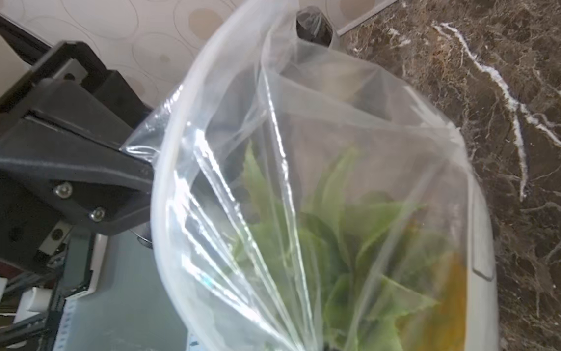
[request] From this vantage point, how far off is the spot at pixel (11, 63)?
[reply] 17.3 cm
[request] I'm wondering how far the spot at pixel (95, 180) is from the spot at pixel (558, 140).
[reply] 33.5 cm
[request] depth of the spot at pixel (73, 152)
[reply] 14.7 cm
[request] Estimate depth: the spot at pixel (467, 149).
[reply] 30.4 cm
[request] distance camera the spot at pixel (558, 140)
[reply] 25.7 cm
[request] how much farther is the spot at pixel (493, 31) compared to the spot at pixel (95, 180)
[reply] 18.6 cm
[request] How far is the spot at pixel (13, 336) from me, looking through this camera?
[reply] 77.0 cm
